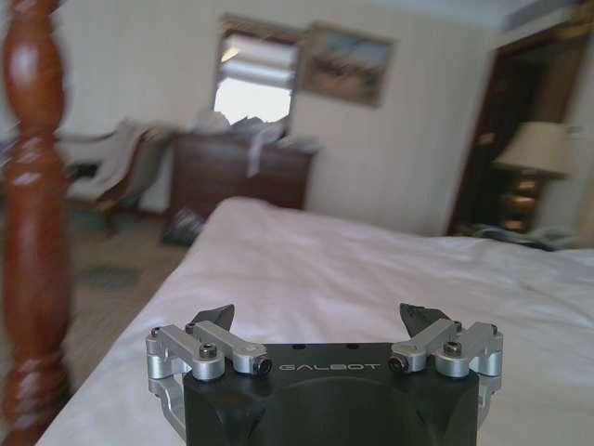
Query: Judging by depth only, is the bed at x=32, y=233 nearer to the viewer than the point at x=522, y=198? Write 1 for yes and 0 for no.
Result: 1
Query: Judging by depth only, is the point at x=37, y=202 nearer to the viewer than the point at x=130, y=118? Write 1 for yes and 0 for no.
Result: 1
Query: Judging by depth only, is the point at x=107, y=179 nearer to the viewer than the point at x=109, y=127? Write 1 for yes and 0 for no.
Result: 1
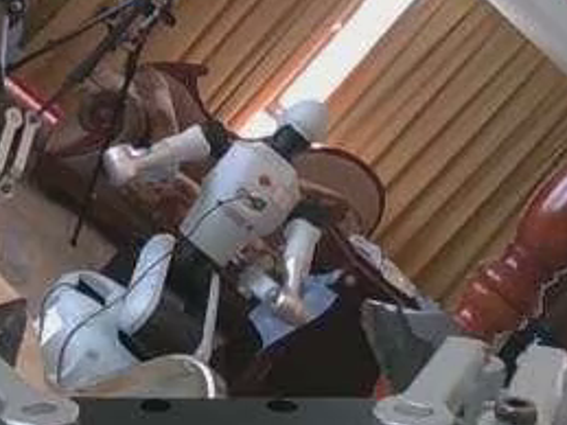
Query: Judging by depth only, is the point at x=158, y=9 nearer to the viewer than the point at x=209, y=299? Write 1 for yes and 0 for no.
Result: 0
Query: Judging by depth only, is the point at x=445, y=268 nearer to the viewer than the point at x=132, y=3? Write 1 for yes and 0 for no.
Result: 0
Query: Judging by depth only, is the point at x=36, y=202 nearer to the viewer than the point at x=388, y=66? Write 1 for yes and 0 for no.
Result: 1
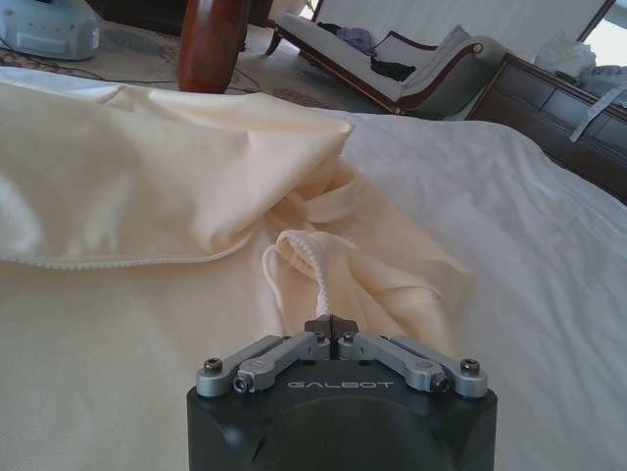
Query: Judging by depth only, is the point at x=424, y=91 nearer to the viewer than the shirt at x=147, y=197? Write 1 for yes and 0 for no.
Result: 0
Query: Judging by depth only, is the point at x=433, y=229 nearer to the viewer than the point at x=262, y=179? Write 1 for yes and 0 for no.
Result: 0
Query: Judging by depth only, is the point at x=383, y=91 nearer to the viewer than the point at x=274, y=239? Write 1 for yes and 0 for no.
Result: 0
